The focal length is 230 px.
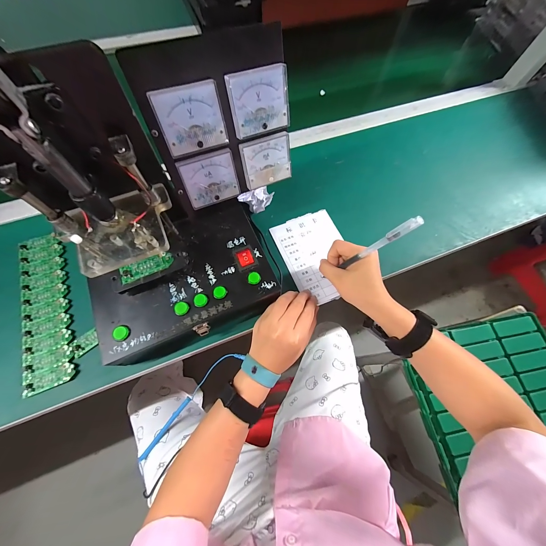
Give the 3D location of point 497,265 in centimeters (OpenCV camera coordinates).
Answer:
(101.4, -3.4, 106.0)

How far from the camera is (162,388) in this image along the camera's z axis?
1.768ft

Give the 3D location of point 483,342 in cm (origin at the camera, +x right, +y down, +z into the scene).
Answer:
(52.2, 17.2, 58.1)

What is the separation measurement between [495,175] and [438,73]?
0.587 metres

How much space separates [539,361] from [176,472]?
2.615 ft

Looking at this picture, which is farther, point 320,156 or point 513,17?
point 513,17

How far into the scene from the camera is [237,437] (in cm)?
29.1

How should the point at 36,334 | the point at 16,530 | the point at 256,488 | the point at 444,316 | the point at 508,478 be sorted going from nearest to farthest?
the point at 508,478
the point at 36,334
the point at 256,488
the point at 16,530
the point at 444,316

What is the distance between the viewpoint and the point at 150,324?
10.82 inches

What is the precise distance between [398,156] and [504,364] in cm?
55.2

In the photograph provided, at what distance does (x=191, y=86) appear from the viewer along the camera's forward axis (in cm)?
22.7

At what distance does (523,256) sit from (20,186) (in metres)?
1.483

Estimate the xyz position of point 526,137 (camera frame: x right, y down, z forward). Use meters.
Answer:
(0.526, -0.281, 0.485)

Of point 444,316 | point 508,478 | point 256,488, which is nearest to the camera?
point 508,478

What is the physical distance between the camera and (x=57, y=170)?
0.566 ft

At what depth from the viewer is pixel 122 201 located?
0.249m

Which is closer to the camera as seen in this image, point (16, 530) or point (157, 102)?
point (157, 102)

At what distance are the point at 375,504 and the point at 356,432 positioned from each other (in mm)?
97

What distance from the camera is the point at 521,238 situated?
102.9cm

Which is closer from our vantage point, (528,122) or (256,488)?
(256,488)

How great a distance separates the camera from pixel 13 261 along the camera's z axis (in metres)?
0.339

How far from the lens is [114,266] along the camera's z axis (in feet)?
0.764

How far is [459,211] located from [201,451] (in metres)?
0.531
